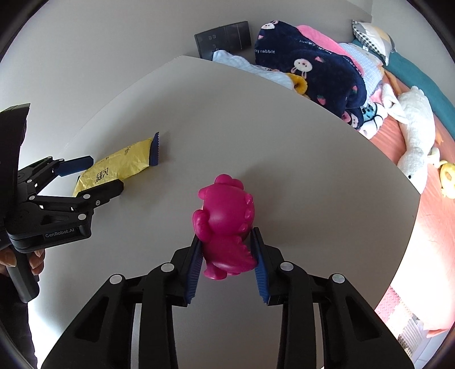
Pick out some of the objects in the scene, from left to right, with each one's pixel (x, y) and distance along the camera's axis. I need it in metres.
- yellow plush toy: [300, 83]; 0.275 m
- navy blue rabbit blanket: [334, 83]; 0.250 m

